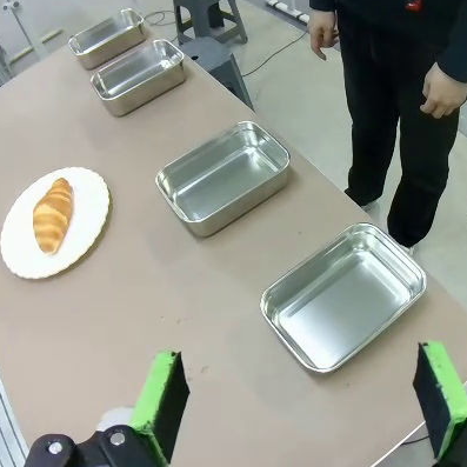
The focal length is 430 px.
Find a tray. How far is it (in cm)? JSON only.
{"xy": [345, 295], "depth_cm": 55.3}
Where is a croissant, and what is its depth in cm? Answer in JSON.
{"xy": [49, 215], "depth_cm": 62.4}
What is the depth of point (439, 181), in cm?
119.4
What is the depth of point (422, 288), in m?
0.484
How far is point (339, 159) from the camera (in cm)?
185.2
